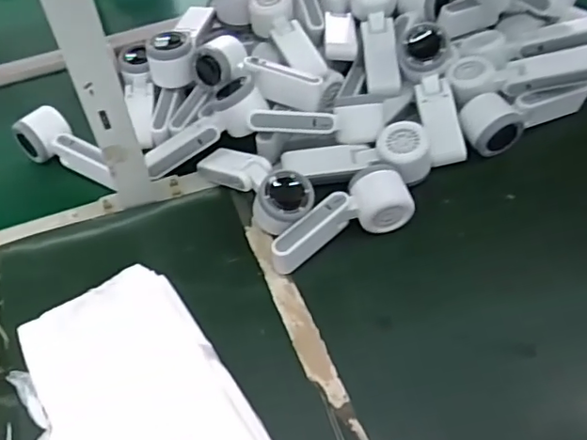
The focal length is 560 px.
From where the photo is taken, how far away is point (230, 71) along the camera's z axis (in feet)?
2.248

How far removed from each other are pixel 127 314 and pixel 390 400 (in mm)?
387

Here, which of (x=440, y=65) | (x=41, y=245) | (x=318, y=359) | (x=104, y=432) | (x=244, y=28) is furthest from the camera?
(x=244, y=28)

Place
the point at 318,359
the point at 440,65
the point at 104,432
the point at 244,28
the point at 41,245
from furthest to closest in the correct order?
the point at 244,28
the point at 440,65
the point at 41,245
the point at 318,359
the point at 104,432

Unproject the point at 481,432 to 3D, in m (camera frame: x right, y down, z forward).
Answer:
(0.209, 0.239, 0.649)

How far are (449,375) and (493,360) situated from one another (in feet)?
0.235

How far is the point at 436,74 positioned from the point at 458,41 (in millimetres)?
107

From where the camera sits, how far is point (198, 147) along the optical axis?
2.185ft

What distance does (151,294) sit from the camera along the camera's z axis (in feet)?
1.769

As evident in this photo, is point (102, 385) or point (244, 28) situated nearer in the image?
point (102, 385)

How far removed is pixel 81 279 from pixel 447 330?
421mm

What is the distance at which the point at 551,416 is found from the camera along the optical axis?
569 mm

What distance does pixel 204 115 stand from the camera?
695mm

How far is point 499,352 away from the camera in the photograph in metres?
0.611

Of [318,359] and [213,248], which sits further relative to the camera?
[213,248]

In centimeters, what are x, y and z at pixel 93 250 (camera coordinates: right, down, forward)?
(-22.4, 3.4, 61.4)

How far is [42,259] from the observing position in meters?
0.598

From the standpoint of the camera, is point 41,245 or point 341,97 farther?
point 341,97

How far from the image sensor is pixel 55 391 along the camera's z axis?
1.565 feet

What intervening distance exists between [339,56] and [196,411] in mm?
478

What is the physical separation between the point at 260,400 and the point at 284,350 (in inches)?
2.19

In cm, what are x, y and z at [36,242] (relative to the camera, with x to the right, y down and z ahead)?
(-29.0, 2.5, 61.0)

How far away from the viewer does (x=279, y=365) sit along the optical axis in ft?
1.751
